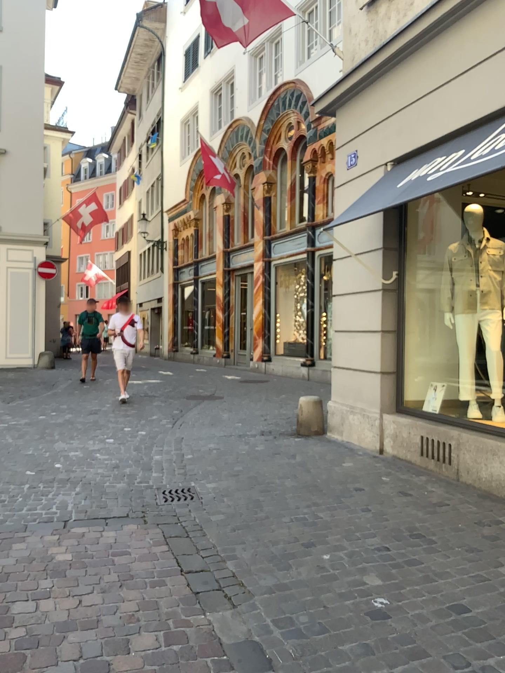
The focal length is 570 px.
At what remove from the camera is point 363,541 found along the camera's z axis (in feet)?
11.0

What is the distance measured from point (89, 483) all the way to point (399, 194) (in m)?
3.29

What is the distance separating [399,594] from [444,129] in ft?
11.7

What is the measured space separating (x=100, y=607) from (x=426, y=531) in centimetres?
197

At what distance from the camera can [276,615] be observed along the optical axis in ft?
8.38

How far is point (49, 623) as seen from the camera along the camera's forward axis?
2.42 meters

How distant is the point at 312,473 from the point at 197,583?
2054mm

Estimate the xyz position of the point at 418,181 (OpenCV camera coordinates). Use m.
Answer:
(1.23, -1.14, 4.23)

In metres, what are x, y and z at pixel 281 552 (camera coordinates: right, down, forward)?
(0.16, 1.24, 3.23)

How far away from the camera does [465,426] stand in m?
4.46

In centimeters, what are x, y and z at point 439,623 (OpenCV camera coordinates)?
(81, 125, 246)

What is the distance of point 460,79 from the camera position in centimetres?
447

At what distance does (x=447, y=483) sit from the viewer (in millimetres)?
4391

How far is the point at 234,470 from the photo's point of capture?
16.0ft

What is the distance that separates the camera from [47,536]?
11.0 ft

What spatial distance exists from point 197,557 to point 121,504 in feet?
3.45

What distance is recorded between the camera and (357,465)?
4949 millimetres
